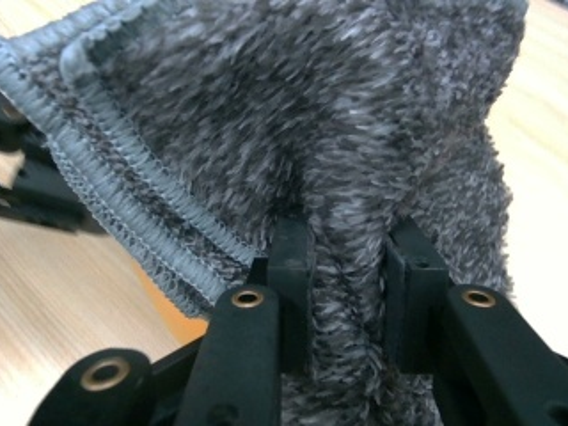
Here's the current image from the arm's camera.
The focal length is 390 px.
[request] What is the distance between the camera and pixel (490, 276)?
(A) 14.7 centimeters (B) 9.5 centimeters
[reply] (A)
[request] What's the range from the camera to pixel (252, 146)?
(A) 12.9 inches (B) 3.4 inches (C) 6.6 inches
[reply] (B)
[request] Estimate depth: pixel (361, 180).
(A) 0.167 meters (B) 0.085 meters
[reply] (B)
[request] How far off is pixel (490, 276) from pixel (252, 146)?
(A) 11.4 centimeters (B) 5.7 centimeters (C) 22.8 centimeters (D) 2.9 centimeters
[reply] (A)
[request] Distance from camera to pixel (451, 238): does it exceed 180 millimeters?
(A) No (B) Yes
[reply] (A)
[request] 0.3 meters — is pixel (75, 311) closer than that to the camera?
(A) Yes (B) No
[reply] (A)
